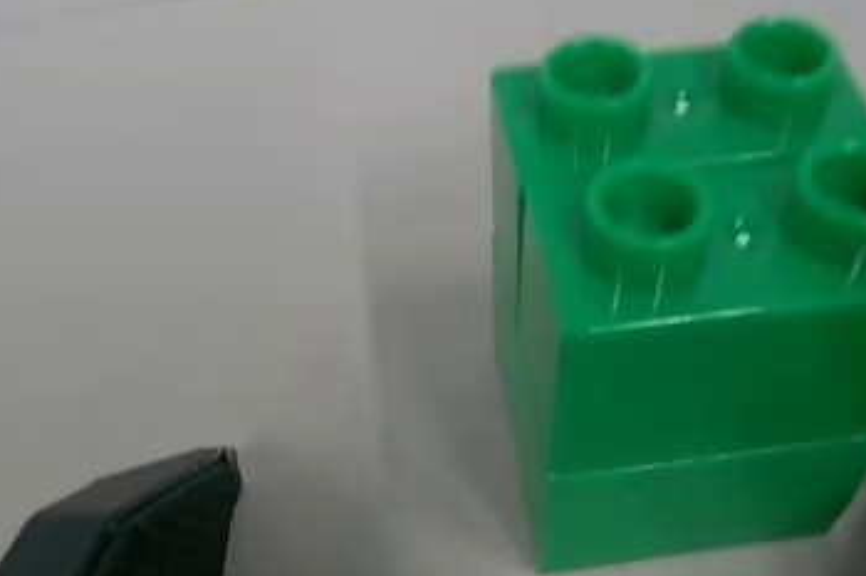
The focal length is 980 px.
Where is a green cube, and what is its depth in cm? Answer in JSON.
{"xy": [733, 285], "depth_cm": 7.2}
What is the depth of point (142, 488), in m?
0.080
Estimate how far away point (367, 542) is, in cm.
10.2
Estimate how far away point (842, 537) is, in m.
0.103
